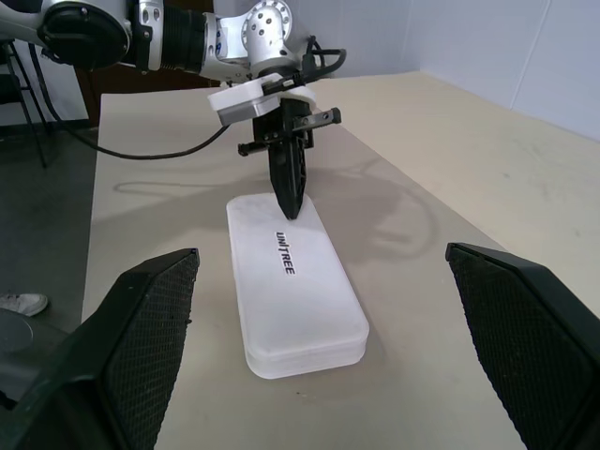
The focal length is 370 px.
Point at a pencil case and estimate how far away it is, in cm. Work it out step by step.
Pixel: (300, 290)
Edges: (236, 290), (346, 274)
Apparent size = √((346 - 236)² + (290 - 274)²) = 111 px
True size ≈ 8.1 cm
Distance = focal length · true size / apparent size = 370 · 8.1 / 111 = 27.0 cm
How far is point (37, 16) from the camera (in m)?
0.271
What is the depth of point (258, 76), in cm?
33.3
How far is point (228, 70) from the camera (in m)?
0.362
